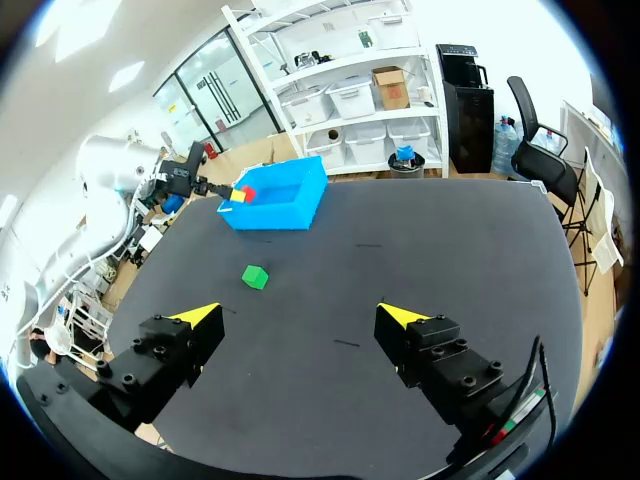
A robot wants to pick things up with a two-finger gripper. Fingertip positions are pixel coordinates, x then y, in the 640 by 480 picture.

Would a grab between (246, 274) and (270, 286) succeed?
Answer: Yes

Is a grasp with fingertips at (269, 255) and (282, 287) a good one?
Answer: No

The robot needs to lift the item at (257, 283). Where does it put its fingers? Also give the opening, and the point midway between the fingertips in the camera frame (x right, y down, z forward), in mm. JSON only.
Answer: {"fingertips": [[242, 287], [274, 271]], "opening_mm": 69, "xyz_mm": [-90, 83, 367]}

